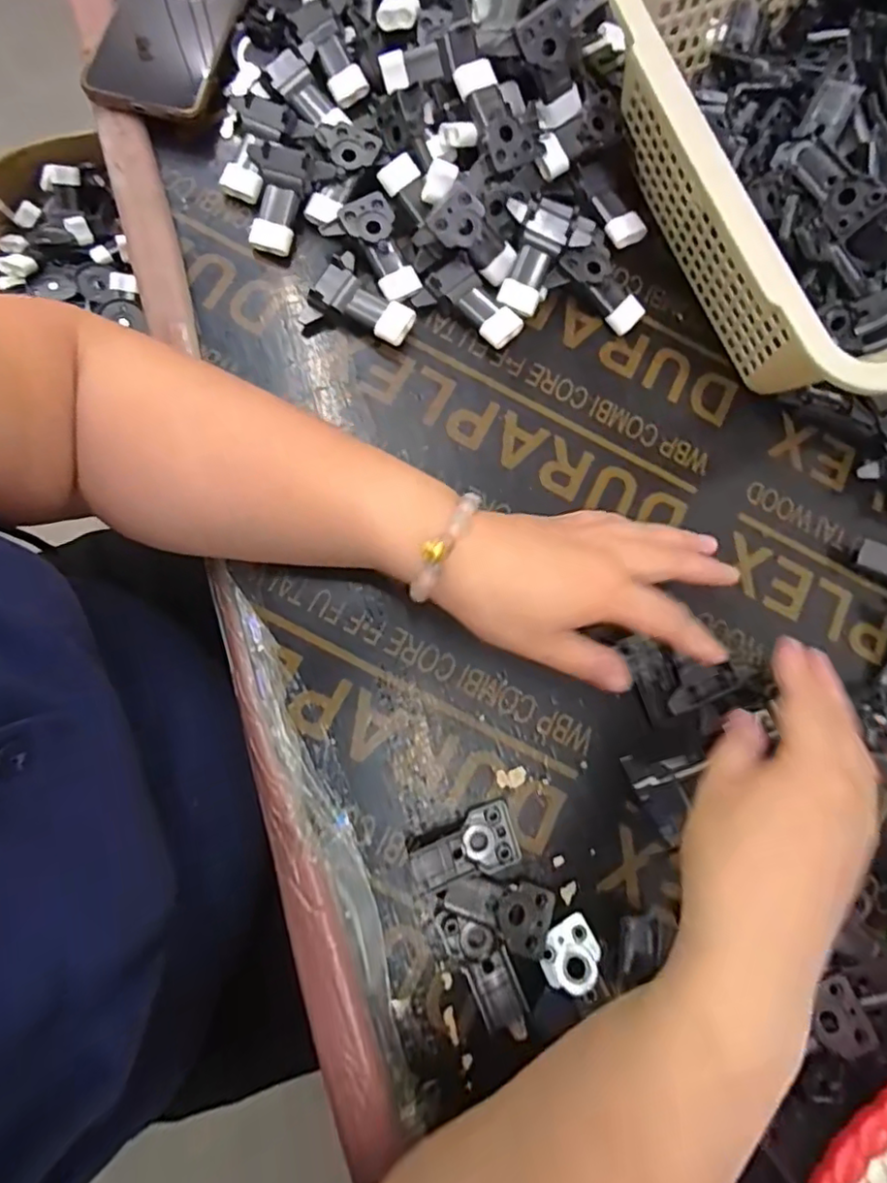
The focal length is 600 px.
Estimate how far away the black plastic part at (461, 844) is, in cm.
33.9
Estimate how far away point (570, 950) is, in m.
0.326
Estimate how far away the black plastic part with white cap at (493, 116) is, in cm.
38.8
